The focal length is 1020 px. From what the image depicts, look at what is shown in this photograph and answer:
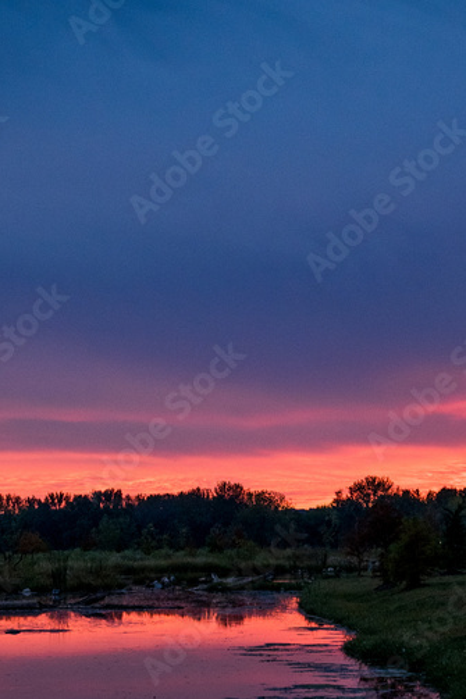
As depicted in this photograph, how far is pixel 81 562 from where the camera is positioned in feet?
238

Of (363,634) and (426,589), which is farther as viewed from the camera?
(426,589)

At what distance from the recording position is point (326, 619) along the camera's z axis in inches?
1715

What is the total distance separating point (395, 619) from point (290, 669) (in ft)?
35.8

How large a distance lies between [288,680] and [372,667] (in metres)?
3.71

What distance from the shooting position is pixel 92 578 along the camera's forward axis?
63.8 metres

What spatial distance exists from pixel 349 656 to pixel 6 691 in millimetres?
10792

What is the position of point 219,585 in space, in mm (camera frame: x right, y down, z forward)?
(-920, 15784, 66712)

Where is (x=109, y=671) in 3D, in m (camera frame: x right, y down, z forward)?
(-3.23, 8.48, 26.31)

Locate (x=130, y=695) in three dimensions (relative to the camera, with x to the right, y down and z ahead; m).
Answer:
(-2.28, 7.70, 22.19)

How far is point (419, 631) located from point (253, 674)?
752cm

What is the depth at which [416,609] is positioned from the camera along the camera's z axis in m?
36.4

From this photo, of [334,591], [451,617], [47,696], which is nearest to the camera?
[47,696]

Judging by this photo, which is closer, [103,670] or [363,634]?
[103,670]

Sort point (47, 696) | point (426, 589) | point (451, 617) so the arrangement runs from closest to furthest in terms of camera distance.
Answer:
point (47, 696) < point (451, 617) < point (426, 589)

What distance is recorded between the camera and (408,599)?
131ft

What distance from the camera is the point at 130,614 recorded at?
46247 millimetres

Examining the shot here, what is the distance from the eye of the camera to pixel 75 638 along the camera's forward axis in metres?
35.5

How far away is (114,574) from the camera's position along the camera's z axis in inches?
2733

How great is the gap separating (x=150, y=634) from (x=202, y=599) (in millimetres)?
20395

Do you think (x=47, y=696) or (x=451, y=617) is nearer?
(x=47, y=696)

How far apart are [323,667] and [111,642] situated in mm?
9669

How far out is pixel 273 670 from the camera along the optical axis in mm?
26081
